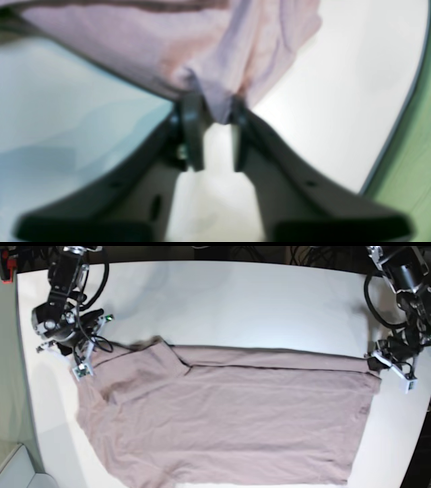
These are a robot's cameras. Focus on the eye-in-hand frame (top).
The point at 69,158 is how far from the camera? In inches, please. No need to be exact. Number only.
4

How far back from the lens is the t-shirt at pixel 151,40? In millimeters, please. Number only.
96

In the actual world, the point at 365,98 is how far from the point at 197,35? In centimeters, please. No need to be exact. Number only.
15

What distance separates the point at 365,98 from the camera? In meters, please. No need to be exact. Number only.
0.16

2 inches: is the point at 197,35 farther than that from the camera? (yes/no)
yes

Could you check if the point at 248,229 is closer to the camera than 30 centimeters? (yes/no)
yes

